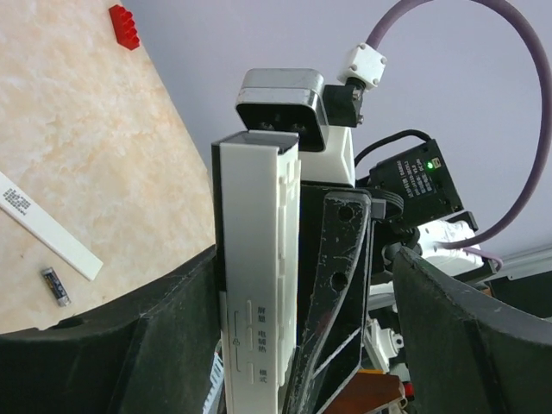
Can you tell how far pixel (463,134) is from the camera, in centimetres? Roughly is fine.
69
What's the depth to pixel (432,191), in centimetres? Roughly is fine.
25
By how much does the camera's distance to pixel (136,279) exceed its distance to pixel (430,146), in centimetres? Roughly is fine.
26
Compute the depth of pixel (159,78) in camera coordinates. Measure in centimetres. Roughly is fine.
78
In this picture, how far from the camera is pixel (82,138), in centimetres? Roughly is fine.
51
What's the range from the camera to pixel (447,374), in centimetres? Roughly is fine.
9
Please give distance of pixel (432,191) from pixel (136,279). Measure in centimetres. Roughly is fine.
41
Measure pixel (159,78) to pixel (463,134), straight line. Measure in centimetres. Roughly is fine.
62
